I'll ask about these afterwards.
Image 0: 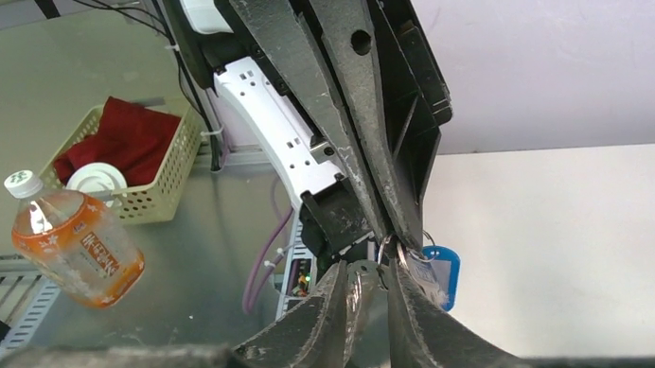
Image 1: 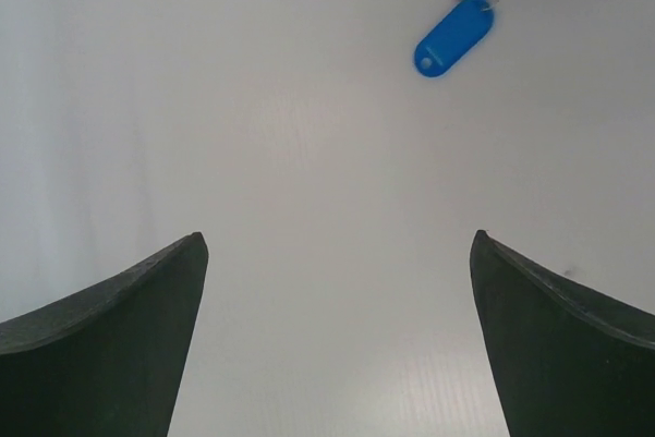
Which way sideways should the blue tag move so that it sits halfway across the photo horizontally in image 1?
left
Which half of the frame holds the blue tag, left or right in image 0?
right
